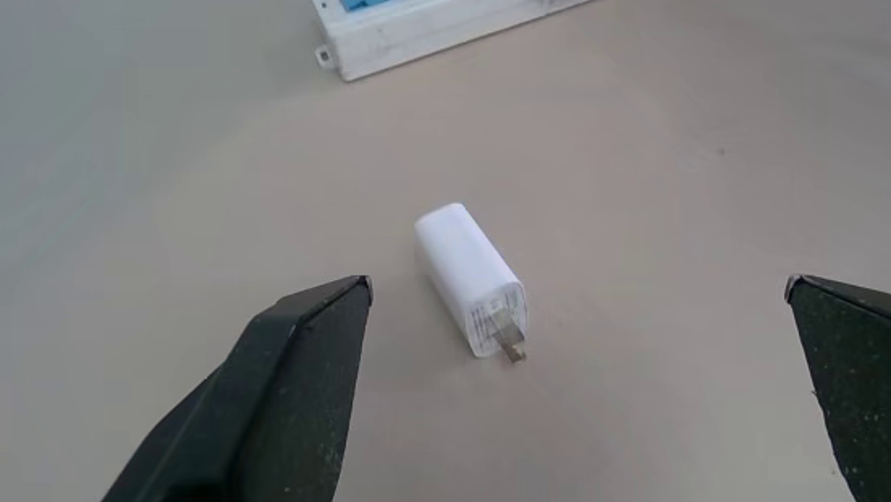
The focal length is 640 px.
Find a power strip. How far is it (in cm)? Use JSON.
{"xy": [393, 13], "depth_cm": 32.5}
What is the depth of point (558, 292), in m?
0.249
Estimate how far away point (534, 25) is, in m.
0.358
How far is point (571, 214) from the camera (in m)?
0.273
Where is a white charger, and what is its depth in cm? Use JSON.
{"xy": [476, 282], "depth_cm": 21.4}
